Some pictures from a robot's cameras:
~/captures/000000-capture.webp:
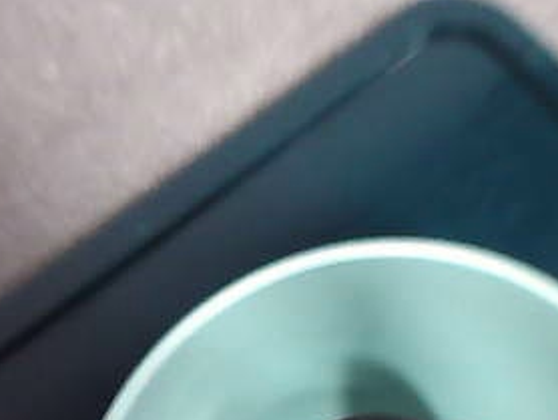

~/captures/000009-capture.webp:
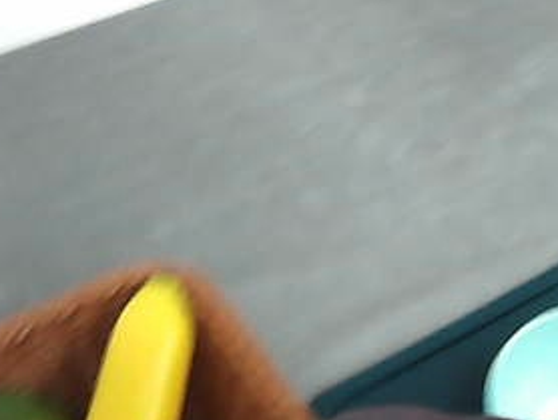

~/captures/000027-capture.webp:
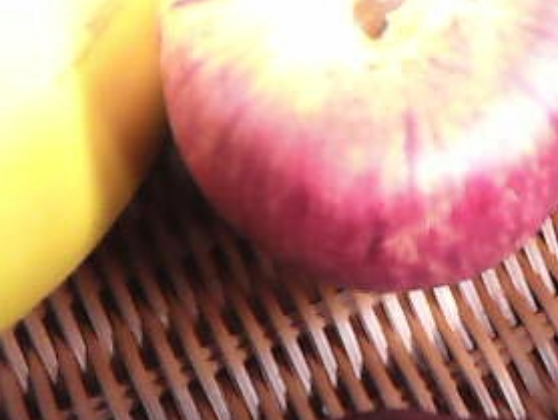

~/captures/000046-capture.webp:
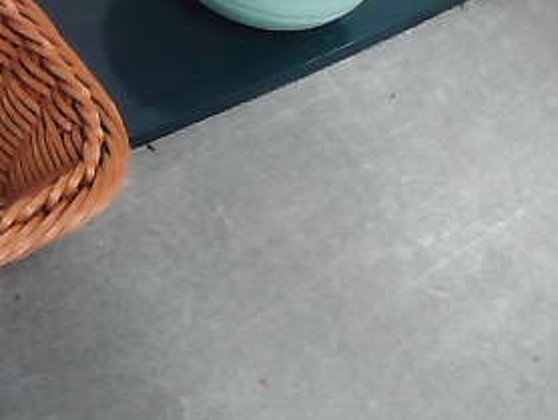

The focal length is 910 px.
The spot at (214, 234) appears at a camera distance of 38.9 centimetres.
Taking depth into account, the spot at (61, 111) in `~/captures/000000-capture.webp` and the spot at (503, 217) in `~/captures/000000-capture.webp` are 12.7 centimetres apart.
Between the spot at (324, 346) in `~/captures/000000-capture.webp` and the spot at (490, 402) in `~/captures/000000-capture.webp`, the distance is 4.4 centimetres.
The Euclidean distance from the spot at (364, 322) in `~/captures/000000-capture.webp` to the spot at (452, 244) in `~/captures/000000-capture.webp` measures 5.1 centimetres.
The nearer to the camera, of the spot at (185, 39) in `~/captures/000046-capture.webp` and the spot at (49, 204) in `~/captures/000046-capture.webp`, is the spot at (49, 204) in `~/captures/000046-capture.webp`.
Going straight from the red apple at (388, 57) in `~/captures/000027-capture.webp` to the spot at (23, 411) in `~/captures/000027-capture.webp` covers 9.9 centimetres.
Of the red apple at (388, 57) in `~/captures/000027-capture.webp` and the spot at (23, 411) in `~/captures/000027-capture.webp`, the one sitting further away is the spot at (23, 411) in `~/captures/000027-capture.webp`.
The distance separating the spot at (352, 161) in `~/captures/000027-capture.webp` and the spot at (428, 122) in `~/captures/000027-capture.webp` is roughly 1.1 centimetres.
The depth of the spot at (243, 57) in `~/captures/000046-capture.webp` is 43.4 centimetres.
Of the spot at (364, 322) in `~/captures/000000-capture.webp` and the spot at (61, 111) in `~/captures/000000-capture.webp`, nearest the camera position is the spot at (364, 322) in `~/captures/000000-capture.webp`.
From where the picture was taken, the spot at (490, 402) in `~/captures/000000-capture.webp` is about 21.8 centimetres away.
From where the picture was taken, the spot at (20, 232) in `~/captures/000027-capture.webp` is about 13.5 centimetres away.
